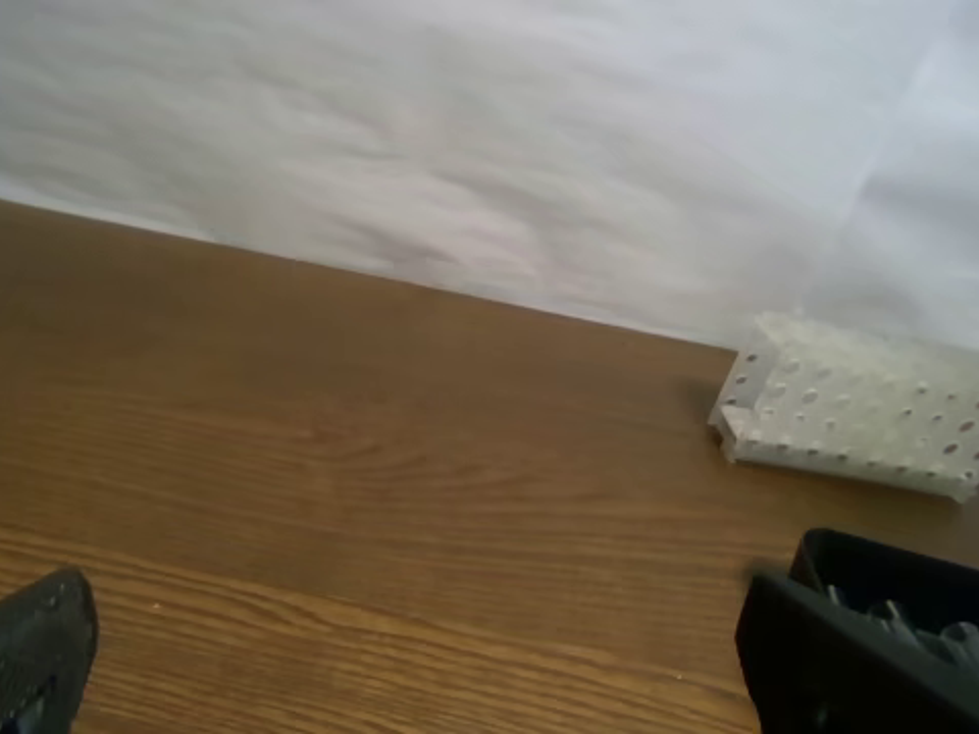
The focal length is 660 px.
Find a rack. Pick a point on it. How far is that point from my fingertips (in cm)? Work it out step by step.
Where the fingertips would meet: pixel (413, 613), depth: about 9.6 cm
Rack: pixel (876, 404), depth: about 43.7 cm
Ahead = object depth - fingertip depth = 43.7 - 9.6 = 34.1 cm
Right of the fingertips: about 30.9 cm
Down from the fingertips: about -1.2 cm
Straight-line distance = sqrt(ahead^2 + right^2 + down^2) = sqrt(34.1^2 + 30.9^2 + (-1.2)^2) = 46.0 cm
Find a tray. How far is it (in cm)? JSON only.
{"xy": [977, 584], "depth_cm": 33.1}
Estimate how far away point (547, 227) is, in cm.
59.9
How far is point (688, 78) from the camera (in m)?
0.527
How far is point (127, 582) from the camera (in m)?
0.298
